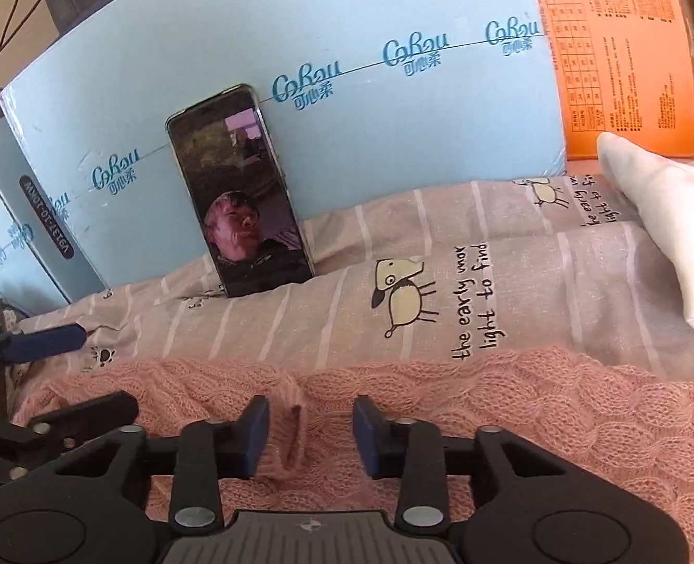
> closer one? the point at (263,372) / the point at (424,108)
point at (263,372)
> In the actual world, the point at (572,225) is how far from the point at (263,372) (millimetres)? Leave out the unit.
241
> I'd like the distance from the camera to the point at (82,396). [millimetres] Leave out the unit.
209
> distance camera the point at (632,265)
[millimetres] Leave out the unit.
179
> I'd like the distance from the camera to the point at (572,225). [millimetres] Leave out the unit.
256
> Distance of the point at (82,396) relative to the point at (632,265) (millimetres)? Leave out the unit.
354
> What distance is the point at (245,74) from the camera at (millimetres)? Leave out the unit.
256
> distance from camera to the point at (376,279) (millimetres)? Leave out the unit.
236
